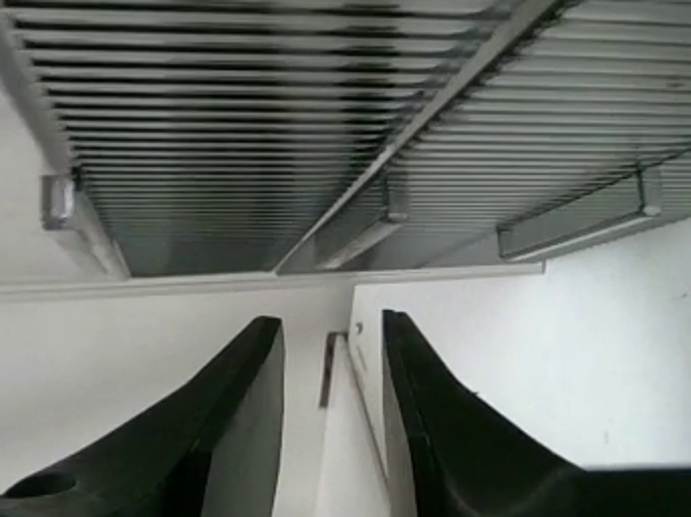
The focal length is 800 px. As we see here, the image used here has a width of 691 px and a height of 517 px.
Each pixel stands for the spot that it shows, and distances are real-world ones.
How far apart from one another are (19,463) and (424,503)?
2.368 feet

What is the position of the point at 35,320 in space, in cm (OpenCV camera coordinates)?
(-24.5, 4.9, 63.4)

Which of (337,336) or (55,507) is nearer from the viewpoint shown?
(55,507)

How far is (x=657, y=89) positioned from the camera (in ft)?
0.31

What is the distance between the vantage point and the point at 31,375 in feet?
2.17

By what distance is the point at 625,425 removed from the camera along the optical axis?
259 mm

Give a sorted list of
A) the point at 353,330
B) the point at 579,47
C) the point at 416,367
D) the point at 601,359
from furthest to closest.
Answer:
the point at 353,330, the point at 601,359, the point at 416,367, the point at 579,47

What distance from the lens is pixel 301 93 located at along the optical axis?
92mm

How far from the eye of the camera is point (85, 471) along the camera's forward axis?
0.253 feet

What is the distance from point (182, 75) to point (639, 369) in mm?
205

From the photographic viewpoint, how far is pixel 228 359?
0.12 m

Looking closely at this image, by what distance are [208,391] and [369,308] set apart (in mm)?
497

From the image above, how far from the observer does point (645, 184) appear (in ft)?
0.45

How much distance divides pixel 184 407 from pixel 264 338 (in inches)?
1.19

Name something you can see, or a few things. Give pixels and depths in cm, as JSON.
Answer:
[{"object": "ribbed drawers", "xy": [379, 41], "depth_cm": 7.8}]

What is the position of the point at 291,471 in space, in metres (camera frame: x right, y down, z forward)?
(-0.054, 0.214, 0.811)

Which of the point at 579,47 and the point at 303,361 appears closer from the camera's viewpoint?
the point at 579,47

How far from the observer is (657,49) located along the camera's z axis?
3.24 inches
